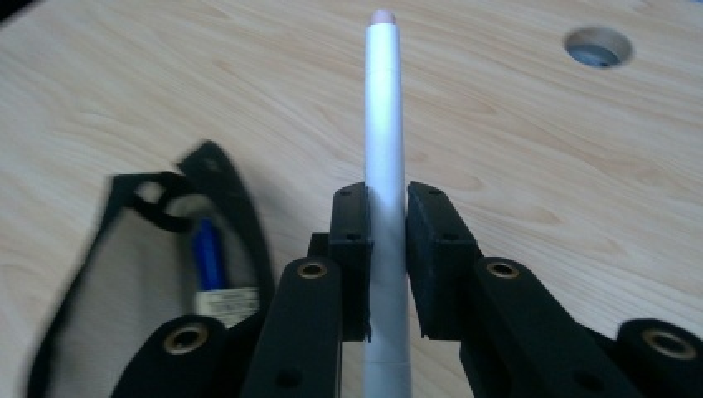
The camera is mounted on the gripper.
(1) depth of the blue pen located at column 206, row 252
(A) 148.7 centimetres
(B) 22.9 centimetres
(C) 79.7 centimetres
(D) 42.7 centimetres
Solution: B
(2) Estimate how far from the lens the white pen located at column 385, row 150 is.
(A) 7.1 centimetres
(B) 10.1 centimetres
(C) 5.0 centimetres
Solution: B
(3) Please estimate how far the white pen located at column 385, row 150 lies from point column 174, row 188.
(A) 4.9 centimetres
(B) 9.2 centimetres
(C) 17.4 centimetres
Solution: C
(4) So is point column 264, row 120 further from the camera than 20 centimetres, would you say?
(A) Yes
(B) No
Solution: A
